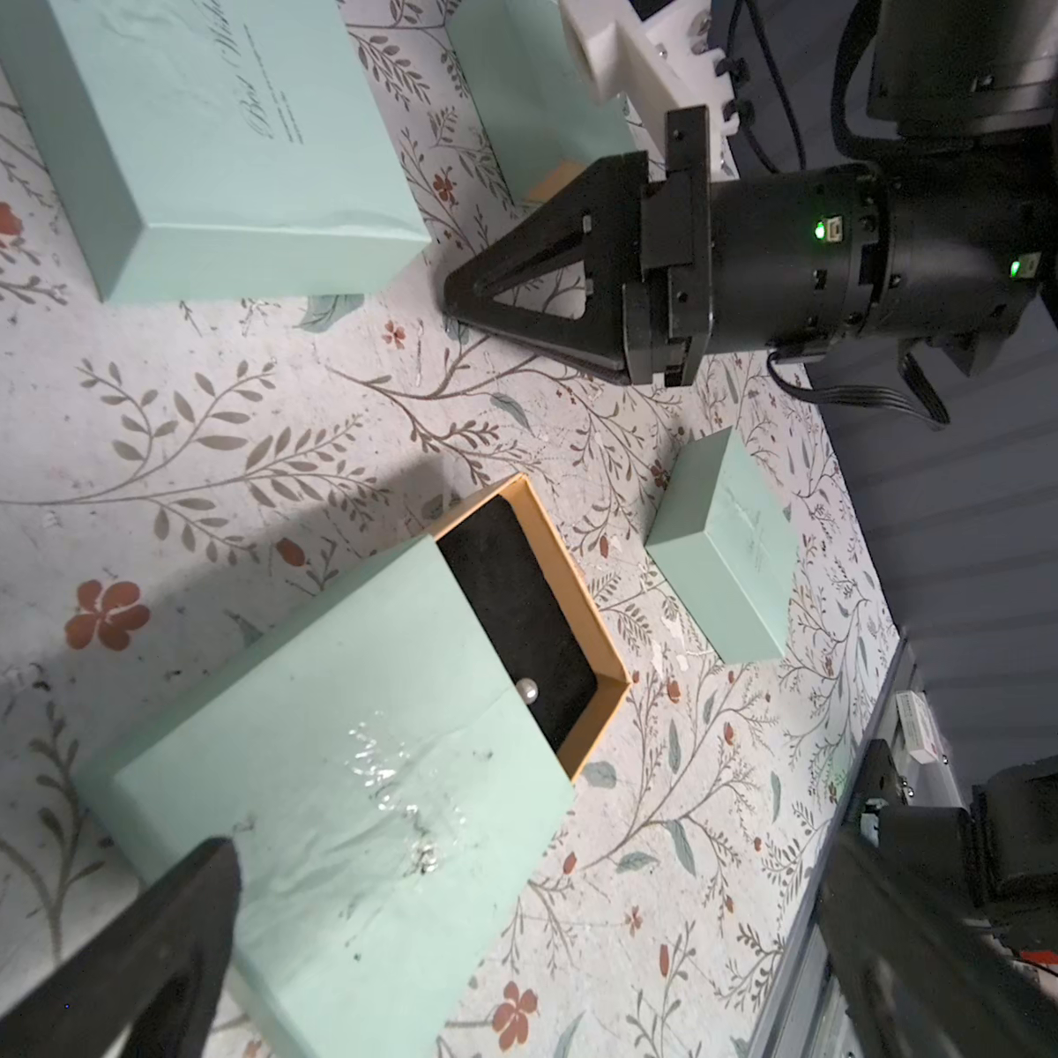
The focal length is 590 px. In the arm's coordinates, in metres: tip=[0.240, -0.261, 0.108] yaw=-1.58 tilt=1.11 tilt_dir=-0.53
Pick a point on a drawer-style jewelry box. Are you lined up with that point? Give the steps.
Drawer-style jewelry box: at (342, 806)
Spot straight below the gripper: (350, 851)
Offset right in the picture ≈ -0.004 m
Offset up in the picture ≈ 0.009 m
Picture right, in the arm's axes = (cos(yaw), sin(yaw)) = (cos(-1.58), sin(-1.58)) = (-0.009, -1.000)
Picture up, in the arm's axes = (-sin(yaw), cos(yaw)) = (1.000, -0.009)
Move = offset right · picture right + offset up · picture up = -0.004 · (-0.009, -1.000) + 0.009 · (1.000, -0.009) = (0.009, 0.004) m
Target = tip + move = (0.240, -0.261) + (0.009, 0.004) = (0.249, -0.257) m
Distance to move = √(0.009² + 0.004²) = 0.010 m
Lined up (within 0.02 m)? 0.010 < 0.02, so yes
